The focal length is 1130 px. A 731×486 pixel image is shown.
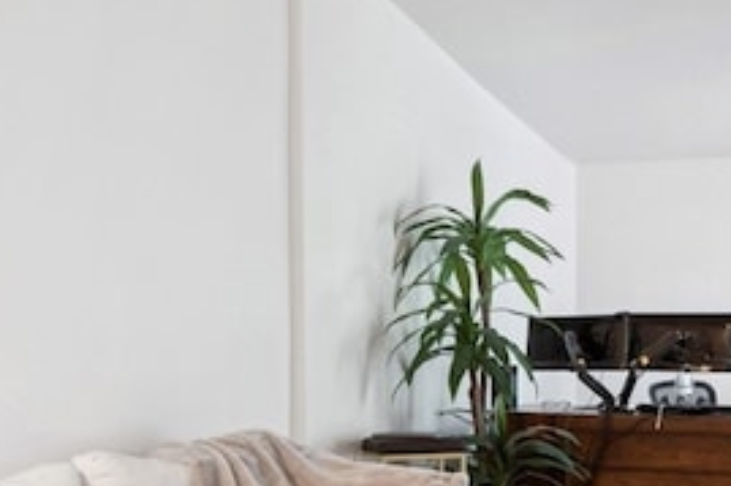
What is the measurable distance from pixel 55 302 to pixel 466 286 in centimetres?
198

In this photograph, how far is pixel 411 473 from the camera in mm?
3809

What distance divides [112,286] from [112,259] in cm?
9

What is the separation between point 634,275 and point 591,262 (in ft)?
0.99

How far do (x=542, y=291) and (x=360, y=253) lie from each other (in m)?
1.86

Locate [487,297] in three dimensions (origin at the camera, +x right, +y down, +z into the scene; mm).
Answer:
(551, 246, 5024)

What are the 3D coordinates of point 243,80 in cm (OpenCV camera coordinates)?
(-46, -62, 446)

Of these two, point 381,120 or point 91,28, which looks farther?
point 381,120

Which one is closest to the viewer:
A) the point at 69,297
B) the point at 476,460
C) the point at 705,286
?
the point at 69,297

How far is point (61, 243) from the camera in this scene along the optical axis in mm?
3628

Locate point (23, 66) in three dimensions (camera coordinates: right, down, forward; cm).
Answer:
(-102, -52, 355)

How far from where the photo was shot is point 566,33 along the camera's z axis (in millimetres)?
5271

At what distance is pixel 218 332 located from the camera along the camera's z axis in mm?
4240

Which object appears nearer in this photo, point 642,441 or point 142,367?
point 142,367

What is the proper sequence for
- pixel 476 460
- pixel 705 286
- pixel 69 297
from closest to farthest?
pixel 69 297, pixel 476 460, pixel 705 286

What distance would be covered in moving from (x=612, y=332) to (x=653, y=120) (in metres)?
1.67

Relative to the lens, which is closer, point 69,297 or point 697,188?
point 69,297

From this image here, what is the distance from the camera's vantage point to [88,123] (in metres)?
3.77

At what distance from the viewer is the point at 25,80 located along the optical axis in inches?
140

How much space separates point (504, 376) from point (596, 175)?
2.49m

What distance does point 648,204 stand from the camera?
690 centimetres

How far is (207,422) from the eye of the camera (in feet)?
13.6

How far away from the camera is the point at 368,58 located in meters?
5.06
